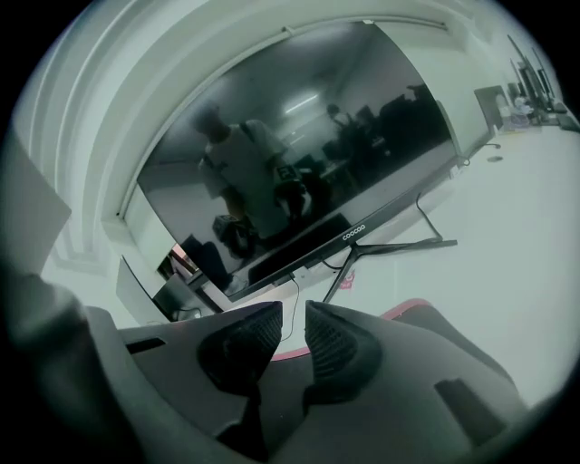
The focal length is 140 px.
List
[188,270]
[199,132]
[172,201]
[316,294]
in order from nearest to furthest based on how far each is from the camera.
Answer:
[199,132] → [172,201] → [316,294] → [188,270]

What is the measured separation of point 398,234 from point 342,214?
0.650ft

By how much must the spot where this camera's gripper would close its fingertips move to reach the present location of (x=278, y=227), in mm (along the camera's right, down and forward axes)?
(-17, -63, 125)

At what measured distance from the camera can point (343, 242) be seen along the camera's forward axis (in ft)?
0.773

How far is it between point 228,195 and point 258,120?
12.9 centimetres

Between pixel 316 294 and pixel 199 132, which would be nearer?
pixel 199 132

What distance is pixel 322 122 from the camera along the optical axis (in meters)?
0.173

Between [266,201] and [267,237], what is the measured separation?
63 mm

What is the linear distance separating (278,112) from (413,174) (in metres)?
0.252

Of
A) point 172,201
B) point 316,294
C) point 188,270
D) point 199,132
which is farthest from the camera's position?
point 188,270

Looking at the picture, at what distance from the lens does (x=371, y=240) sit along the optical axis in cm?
33.9

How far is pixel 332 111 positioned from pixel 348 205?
0.153 metres

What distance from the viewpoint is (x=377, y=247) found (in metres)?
0.283

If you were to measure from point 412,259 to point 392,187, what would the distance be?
0.145 m

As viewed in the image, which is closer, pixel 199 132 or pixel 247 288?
pixel 199 132

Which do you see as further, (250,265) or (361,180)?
(250,265)

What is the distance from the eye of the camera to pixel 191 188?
0.682ft

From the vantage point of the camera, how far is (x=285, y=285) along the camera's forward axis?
0.431m

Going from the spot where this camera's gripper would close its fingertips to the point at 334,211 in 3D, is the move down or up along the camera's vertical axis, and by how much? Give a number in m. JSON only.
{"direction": "up", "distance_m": 0.090}

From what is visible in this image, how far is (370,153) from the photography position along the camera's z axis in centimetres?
18.5

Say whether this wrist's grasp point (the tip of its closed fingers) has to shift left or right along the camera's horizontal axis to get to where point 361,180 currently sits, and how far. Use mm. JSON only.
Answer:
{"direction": "right", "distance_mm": 118}

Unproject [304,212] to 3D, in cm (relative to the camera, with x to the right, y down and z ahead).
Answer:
(1.9, -3.5, 22.2)

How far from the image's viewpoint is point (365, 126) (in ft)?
0.558

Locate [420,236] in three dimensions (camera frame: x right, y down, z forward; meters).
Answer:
(0.286, 0.005, 0.244)

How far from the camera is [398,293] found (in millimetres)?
187

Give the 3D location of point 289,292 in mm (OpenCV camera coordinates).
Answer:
(-9, 173, 388)

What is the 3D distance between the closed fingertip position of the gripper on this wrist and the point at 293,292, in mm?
295
